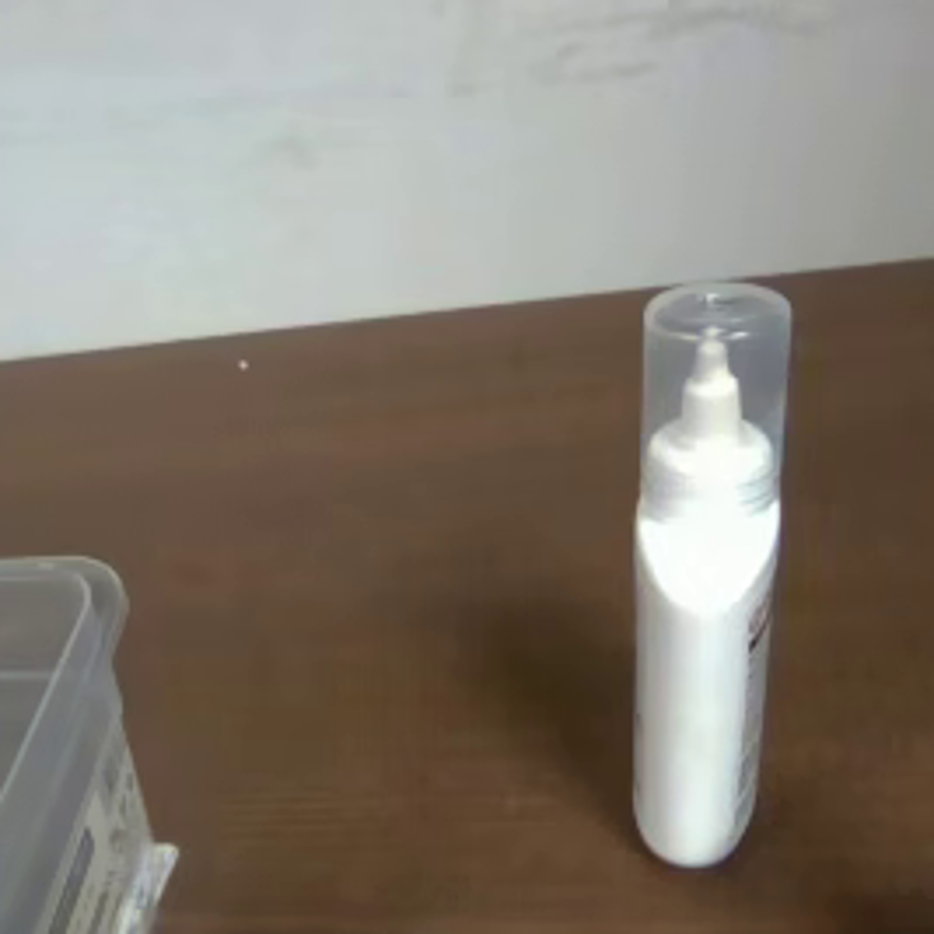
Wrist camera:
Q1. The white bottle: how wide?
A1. For the white bottle, the width is 29 millimetres.

